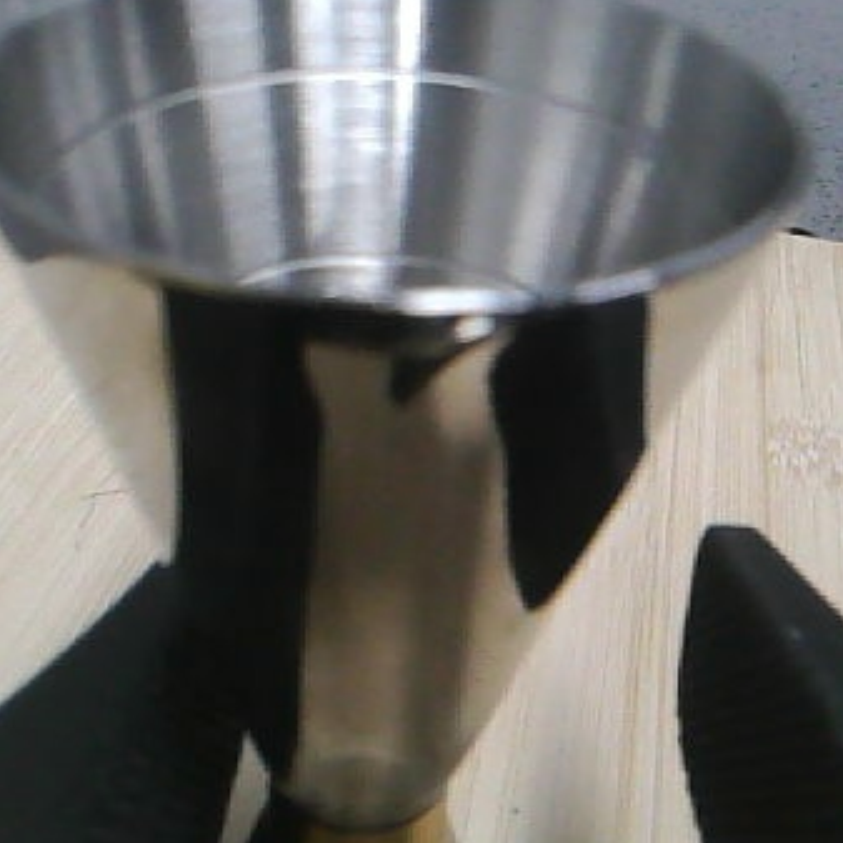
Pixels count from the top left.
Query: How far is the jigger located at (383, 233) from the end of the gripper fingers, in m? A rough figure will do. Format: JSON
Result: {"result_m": 0.04}
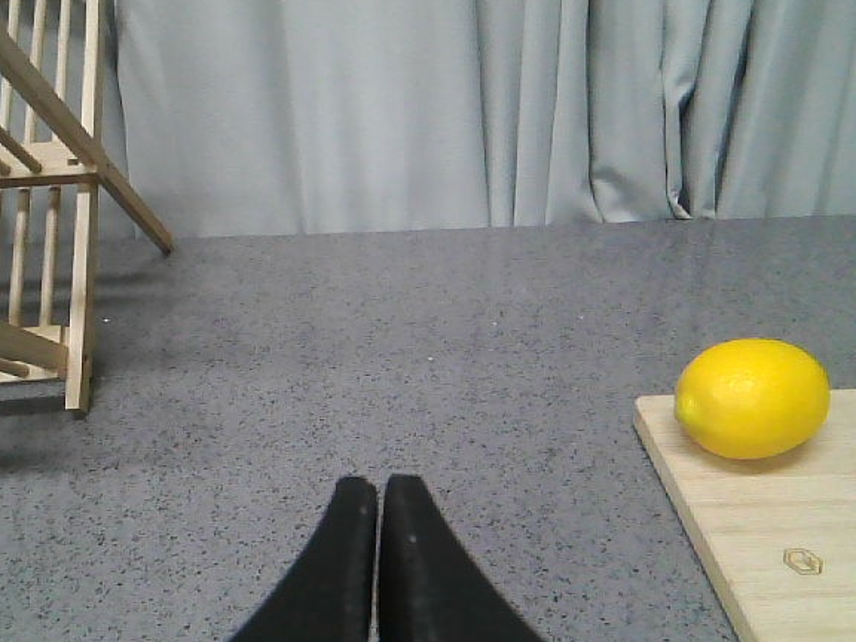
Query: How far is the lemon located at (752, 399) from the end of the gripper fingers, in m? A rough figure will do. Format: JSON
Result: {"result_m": 0.33}
